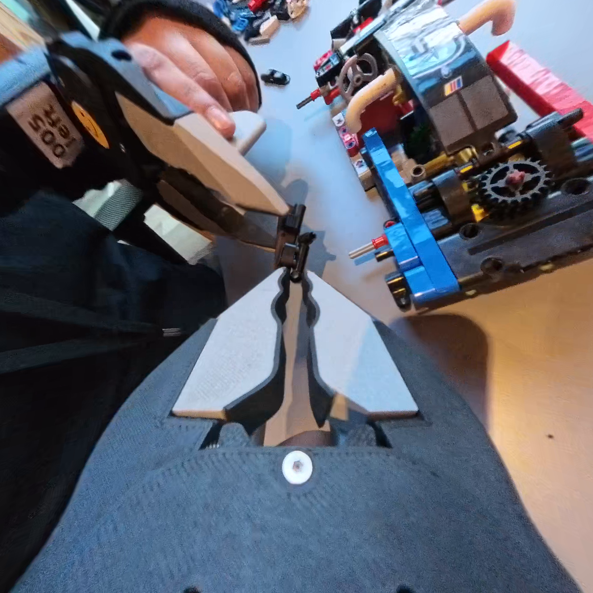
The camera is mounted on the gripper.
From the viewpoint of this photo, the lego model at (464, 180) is 10 cm away.
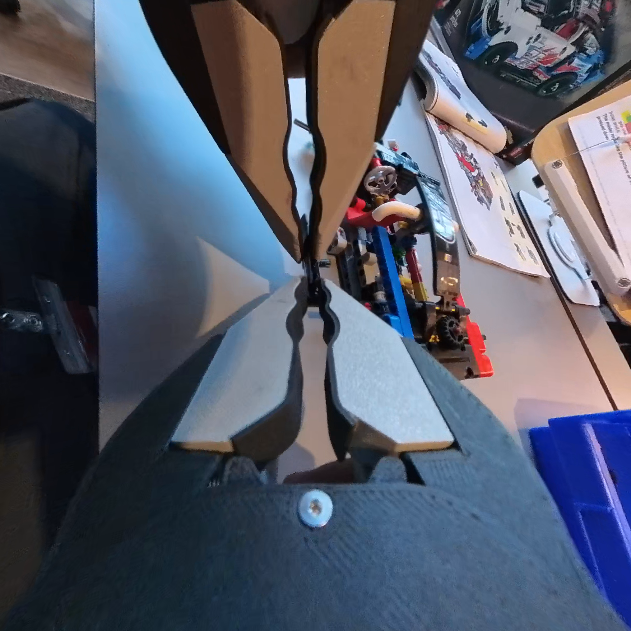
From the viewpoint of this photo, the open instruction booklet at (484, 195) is 43 cm away.
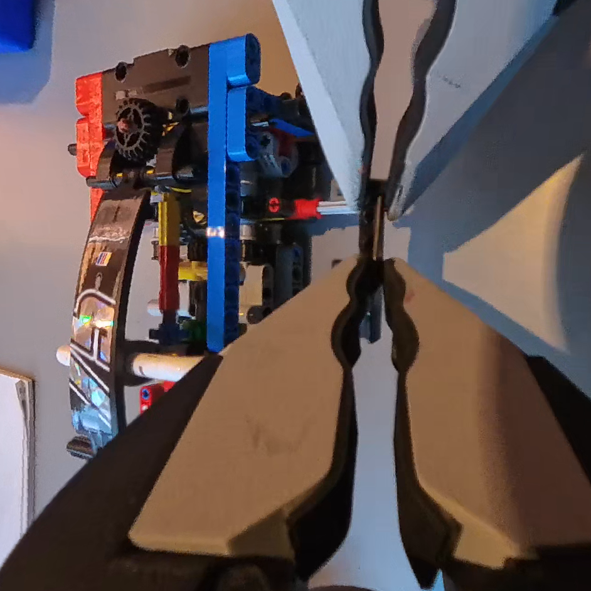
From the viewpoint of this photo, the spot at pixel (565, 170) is 15 cm away.
